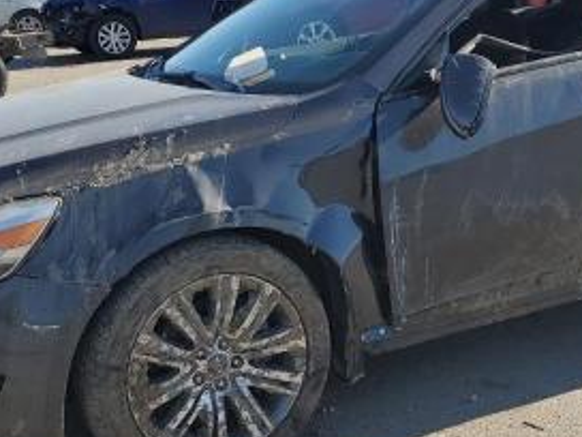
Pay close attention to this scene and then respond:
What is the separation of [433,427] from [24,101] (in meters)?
1.95

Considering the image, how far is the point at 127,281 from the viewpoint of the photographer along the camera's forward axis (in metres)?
3.29

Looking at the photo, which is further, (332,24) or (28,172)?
(332,24)

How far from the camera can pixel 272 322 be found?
11.6 feet

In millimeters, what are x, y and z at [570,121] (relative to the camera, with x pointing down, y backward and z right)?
(-343, -3812, 982)

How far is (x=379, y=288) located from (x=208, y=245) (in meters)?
0.62

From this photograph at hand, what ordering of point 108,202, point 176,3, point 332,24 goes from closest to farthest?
point 108,202, point 332,24, point 176,3

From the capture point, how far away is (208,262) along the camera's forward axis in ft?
11.0

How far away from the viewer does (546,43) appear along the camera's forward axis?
4.16 metres

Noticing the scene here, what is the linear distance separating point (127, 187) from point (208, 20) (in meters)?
15.1

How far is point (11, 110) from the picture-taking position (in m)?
4.10

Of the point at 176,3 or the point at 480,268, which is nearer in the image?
the point at 480,268

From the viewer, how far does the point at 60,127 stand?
11.9ft

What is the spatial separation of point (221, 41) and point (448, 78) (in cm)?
129

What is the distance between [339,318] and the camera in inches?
144

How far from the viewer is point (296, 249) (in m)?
3.56

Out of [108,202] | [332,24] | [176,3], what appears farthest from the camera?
[176,3]

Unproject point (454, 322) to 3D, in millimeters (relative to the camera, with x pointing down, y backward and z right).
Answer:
(360, -3785, 568)

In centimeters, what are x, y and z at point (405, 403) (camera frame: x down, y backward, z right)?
(67, -396, 41)

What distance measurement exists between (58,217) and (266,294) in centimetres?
68

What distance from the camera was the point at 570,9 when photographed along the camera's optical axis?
168 inches

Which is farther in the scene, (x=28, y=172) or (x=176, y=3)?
(x=176, y=3)

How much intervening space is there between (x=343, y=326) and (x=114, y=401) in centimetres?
80
